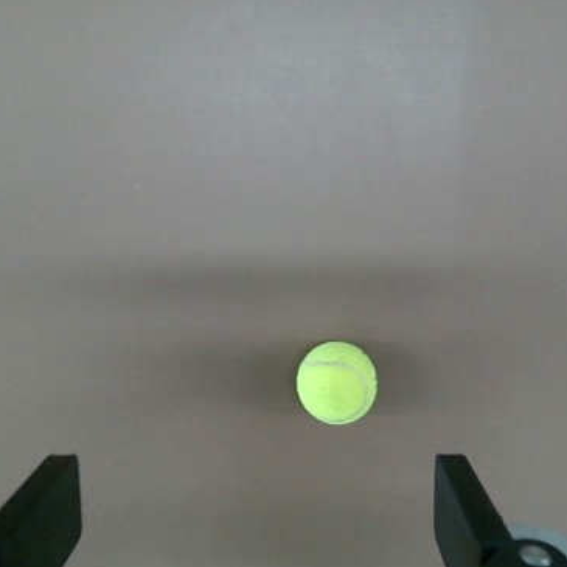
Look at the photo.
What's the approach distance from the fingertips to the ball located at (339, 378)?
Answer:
The ball located at (339, 378) lies ahead of the gripper tips, along the gripper axis, by 30.1 centimeters.
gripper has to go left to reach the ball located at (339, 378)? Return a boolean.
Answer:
false
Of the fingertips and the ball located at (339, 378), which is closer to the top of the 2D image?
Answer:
The ball located at (339, 378) is closer to the top edge than the fingertips.
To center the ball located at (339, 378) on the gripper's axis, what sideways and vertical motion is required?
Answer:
Aligning the claw with the ball located at (339, 378) in the tool frame takes 4.3 centimeters right and 7.5 centimeters down.
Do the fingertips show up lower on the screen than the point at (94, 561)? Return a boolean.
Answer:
False.
